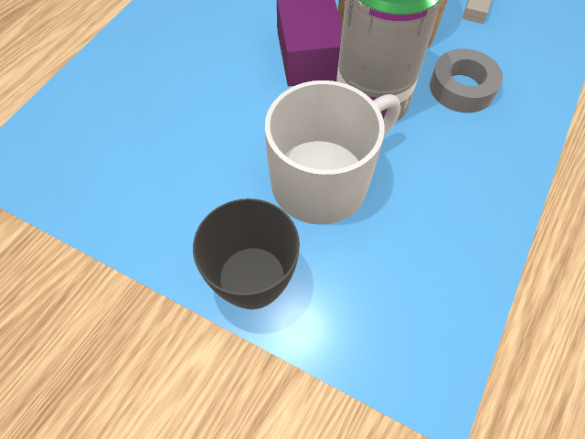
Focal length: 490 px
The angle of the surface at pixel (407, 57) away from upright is 0°.
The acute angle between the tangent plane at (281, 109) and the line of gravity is 1°.
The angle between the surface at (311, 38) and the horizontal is 0°.
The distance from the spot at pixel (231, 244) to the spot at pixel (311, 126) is 11.6 cm.
